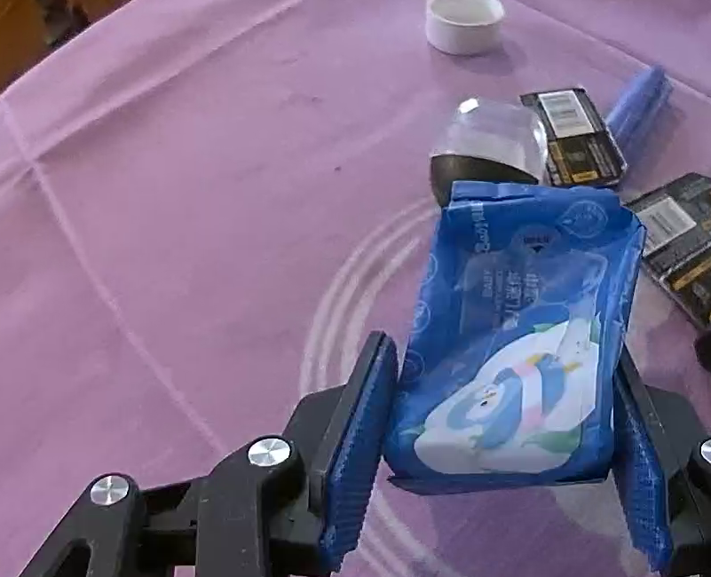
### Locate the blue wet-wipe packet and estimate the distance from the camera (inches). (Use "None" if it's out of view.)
<519, 334>, 4.3 inches

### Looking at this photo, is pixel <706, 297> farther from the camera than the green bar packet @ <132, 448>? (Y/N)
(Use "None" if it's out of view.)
None

